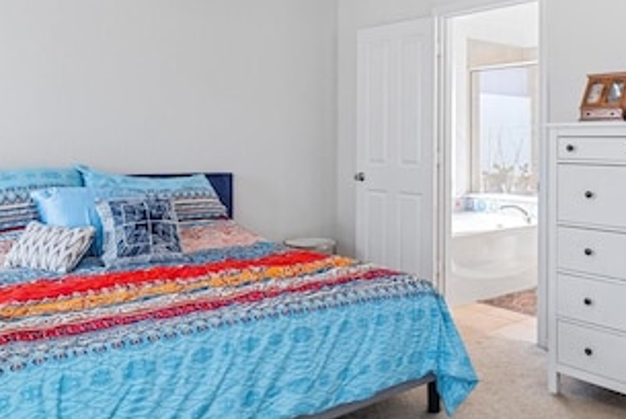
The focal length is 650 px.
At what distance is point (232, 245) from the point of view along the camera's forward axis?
3.59 meters

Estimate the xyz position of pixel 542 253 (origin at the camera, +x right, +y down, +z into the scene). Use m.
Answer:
(1.34, 0.25, 3.76)

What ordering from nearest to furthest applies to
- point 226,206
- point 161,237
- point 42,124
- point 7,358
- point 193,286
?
point 7,358 → point 193,286 → point 161,237 → point 42,124 → point 226,206

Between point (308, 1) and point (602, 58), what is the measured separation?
2.43 meters

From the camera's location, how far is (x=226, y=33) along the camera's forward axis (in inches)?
182

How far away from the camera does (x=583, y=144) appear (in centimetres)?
295

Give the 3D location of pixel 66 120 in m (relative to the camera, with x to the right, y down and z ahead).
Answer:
(-1.49, -0.56, 4.04)

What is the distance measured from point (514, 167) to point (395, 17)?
7.45 feet

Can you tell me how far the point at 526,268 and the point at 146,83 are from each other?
322cm

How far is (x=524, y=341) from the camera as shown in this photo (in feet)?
12.9

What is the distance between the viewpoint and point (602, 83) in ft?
10.7

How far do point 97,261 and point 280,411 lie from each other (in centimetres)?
132

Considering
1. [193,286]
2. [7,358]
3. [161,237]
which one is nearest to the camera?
[7,358]

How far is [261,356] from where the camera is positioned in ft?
7.48

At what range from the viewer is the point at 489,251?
4.92 m

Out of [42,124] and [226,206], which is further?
[226,206]

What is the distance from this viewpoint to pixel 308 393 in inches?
94.6

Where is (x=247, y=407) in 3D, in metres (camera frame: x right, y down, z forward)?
(-0.21, 0.64, 2.25)

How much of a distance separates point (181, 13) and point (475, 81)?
2.97m

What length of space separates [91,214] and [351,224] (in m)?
2.29

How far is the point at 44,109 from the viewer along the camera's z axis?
396 cm

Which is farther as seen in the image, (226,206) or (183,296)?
(226,206)

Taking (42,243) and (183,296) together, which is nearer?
(183,296)
